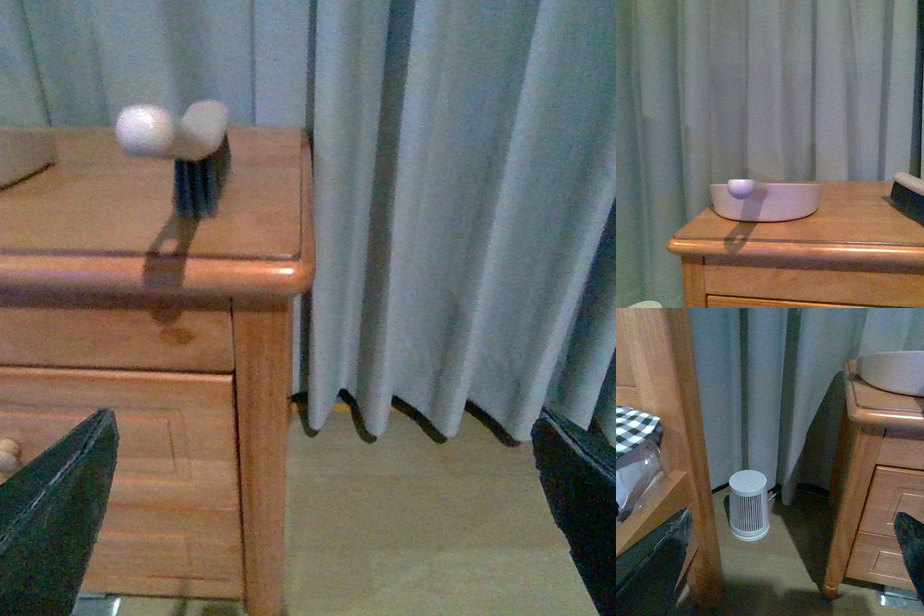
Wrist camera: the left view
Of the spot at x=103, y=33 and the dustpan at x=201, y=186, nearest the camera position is the dustpan at x=201, y=186.
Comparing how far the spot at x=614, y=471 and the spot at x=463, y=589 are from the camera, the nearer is the spot at x=614, y=471.
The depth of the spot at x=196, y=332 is 34.7 cm.
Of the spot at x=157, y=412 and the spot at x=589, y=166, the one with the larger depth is the spot at x=589, y=166.
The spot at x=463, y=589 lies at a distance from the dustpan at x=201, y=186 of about 60.0 cm.
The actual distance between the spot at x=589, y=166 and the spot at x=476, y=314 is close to 23.9 cm.
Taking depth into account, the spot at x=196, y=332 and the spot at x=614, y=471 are 29.3 cm apart.
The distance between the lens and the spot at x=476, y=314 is 75.9 cm.
